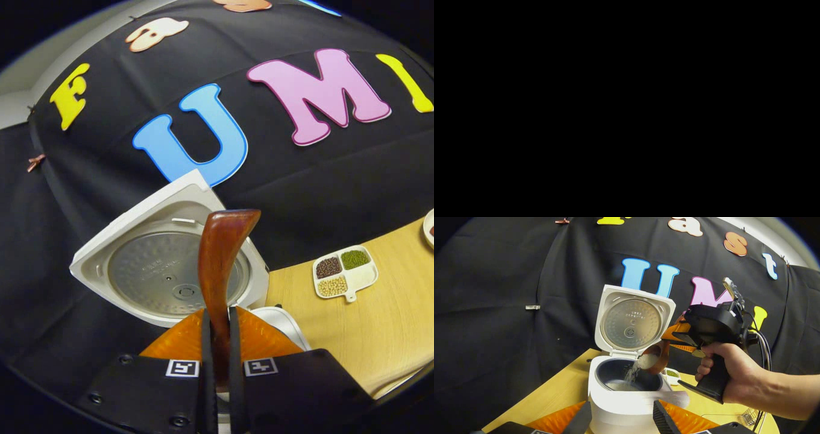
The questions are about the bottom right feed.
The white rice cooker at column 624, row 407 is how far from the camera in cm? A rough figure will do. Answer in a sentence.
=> Seen from the camera, the white rice cooker at column 624, row 407 lies at a depth of 23 cm.
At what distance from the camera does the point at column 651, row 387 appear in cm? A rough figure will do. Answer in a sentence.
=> The camera's distance to the point at column 651, row 387 comes out to 41 cm.
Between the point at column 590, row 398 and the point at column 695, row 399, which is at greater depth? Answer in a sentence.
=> Checking the point at column 590, row 398 against the point at column 695, row 399, the farther from the camera turns out to be the point at column 695, row 399.
